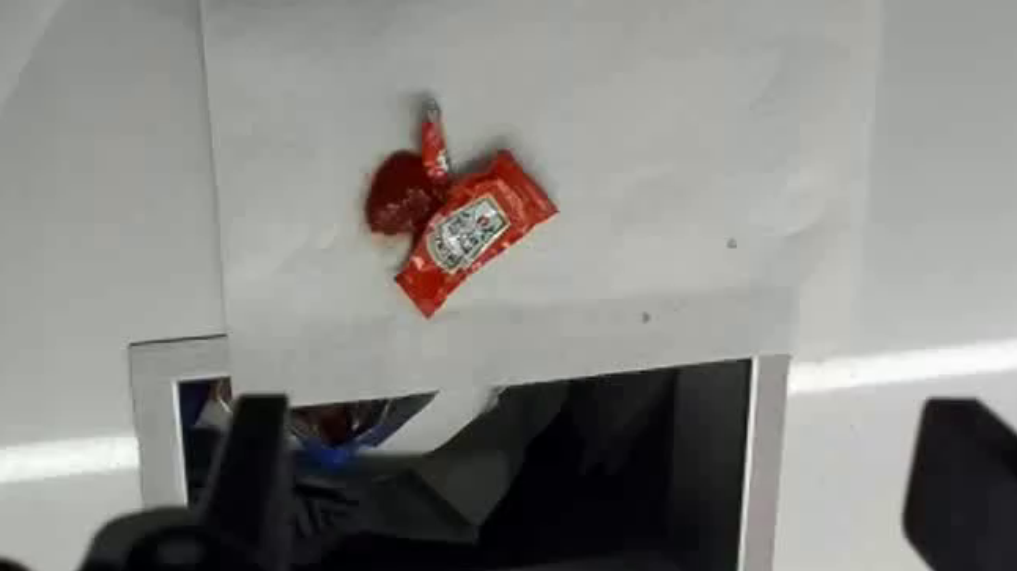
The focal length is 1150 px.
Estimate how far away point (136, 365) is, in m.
0.46
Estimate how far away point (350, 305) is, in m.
0.47
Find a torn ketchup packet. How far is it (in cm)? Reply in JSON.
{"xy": [493, 211], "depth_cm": 46.8}
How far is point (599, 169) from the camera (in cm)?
47.9
